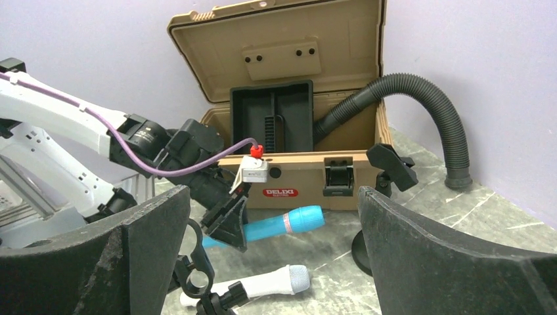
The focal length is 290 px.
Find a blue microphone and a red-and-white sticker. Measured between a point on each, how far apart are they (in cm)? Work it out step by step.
Blue microphone: pixel (302, 220), depth ≈ 50.4 cm
Red-and-white sticker: pixel (277, 191), depth ≈ 61.7 cm
Offset in the image plane ≈ 5.9 cm
Depth offset = 61.7 - 50.4 = 11.3 cm
Straight-line distance = √(offset in the image plane² + depth offset²) = √(5.9² + 11.3²) = 12.7 cm
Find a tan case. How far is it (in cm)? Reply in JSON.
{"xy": [271, 27], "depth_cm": 59.2}
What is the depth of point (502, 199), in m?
0.58
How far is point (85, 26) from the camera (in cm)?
66.7
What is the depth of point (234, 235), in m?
0.50
